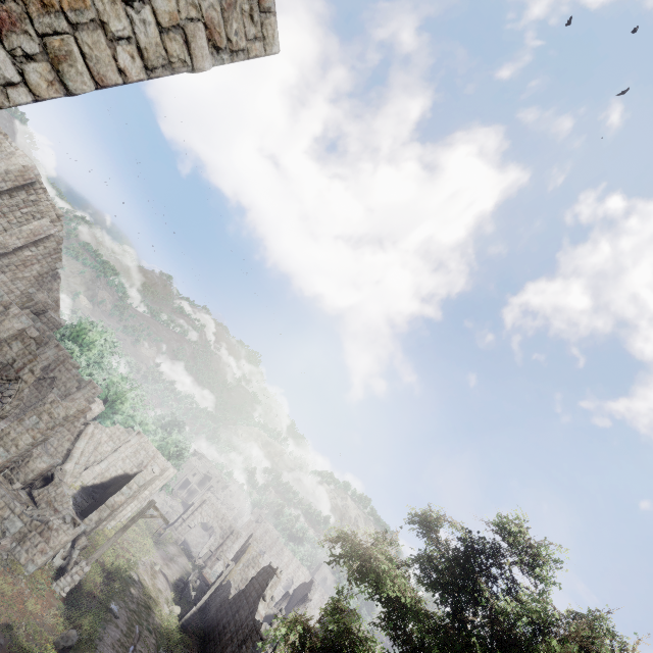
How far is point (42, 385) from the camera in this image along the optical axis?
94.5ft

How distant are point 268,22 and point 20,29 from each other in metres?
3.27

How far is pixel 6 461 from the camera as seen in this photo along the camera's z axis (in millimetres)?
15281

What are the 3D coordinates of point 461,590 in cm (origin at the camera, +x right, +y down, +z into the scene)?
(475, 927, 1148)

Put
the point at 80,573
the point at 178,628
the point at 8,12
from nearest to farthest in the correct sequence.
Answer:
the point at 8,12 < the point at 80,573 < the point at 178,628

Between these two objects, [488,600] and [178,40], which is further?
[488,600]

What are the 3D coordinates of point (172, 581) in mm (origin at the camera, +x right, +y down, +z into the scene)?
(-13757, 22806, 29250)

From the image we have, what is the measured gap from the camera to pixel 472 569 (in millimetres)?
10977

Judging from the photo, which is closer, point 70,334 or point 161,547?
point 161,547

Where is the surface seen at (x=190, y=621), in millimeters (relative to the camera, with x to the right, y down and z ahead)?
(-9908, 21486, 23750)

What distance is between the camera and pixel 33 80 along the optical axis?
347 centimetres

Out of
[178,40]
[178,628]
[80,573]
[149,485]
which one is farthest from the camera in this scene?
[149,485]

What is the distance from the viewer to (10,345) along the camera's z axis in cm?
1709

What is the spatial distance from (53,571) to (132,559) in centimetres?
1151

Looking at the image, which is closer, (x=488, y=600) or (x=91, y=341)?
(x=488, y=600)

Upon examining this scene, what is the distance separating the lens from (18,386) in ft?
54.5

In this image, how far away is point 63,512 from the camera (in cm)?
1562

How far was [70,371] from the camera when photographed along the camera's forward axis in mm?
29703

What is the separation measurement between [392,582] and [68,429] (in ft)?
97.7

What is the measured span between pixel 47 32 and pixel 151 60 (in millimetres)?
1061

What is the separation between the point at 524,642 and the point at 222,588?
3143cm

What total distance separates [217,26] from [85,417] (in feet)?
110

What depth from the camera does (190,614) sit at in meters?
23.9
